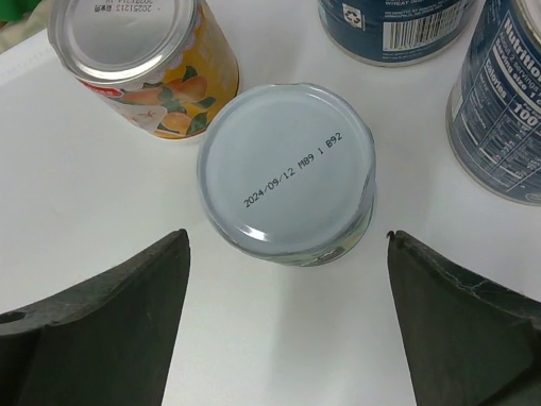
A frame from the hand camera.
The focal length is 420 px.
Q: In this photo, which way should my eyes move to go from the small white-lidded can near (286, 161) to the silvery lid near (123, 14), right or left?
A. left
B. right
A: A
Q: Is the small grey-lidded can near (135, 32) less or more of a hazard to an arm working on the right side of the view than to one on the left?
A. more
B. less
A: B
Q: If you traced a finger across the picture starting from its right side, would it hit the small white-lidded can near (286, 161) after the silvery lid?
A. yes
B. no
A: B
